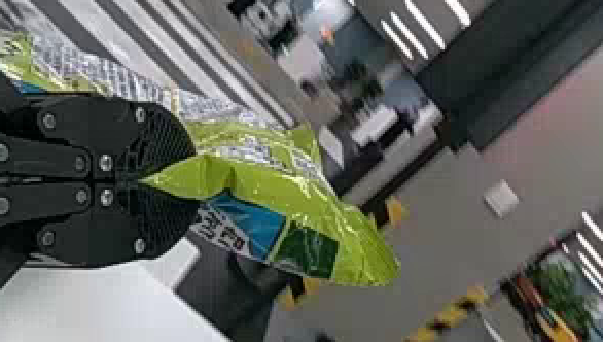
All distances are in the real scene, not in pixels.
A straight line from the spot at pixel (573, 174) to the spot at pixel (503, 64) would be 103 centimetres long.
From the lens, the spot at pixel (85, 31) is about 289 centimetres away.
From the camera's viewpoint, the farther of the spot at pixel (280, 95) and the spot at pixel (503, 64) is the spot at pixel (280, 95).
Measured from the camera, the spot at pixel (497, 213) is 207 centimetres away.
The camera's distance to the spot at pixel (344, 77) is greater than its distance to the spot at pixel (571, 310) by 529 centimetres.
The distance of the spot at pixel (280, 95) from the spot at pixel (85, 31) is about 401 centimetres.
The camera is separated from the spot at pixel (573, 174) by 200 centimetres.
